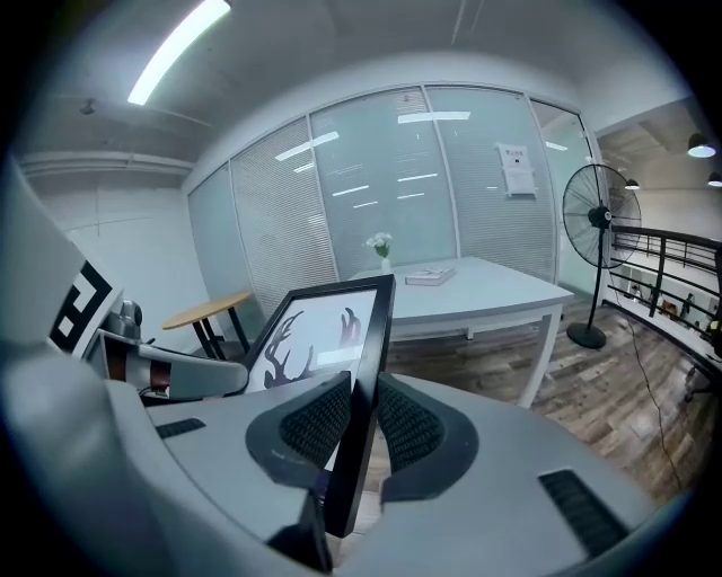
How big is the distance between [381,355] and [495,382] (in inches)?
51.77

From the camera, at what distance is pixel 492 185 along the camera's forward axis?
110.3cm

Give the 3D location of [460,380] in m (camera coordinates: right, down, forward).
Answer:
(0.685, 0.642, 1.015)

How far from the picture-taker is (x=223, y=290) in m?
1.97

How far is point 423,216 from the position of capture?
1302 mm

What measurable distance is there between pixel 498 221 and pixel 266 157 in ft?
7.59

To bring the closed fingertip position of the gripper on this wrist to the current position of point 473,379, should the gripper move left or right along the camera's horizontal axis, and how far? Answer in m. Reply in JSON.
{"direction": "right", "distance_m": 0.777}

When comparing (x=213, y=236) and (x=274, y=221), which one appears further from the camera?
(x=213, y=236)

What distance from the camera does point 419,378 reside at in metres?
1.14

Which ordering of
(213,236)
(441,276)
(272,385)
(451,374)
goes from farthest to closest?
(213,236) > (451,374) > (441,276) > (272,385)

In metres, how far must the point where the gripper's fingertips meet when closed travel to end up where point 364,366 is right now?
0.01

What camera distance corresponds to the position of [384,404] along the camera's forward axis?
9.3 cm

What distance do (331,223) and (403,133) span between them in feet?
3.35

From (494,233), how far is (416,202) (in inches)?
28.72

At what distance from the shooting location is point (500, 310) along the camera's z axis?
42.8cm

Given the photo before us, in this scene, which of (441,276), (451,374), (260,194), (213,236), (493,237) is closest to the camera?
(441,276)

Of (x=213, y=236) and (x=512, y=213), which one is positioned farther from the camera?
(x=213, y=236)

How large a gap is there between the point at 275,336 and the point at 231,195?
2.33m

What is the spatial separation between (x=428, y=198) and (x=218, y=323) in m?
3.29

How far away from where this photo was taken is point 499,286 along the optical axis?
0.56 meters

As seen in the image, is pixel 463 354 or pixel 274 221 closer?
pixel 463 354

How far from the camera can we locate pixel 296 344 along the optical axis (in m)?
0.15

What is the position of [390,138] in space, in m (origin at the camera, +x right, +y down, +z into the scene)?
(0.236, -1.285, 1.157)

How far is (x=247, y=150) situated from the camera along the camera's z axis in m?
1.38

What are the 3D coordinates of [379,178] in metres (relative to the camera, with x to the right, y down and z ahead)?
(0.139, -0.929, 1.280)

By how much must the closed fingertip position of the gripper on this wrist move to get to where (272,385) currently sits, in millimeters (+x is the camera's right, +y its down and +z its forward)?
(-72, 31, 20)

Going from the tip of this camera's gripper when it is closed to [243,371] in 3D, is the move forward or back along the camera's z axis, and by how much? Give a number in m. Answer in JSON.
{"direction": "forward", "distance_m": 0.021}
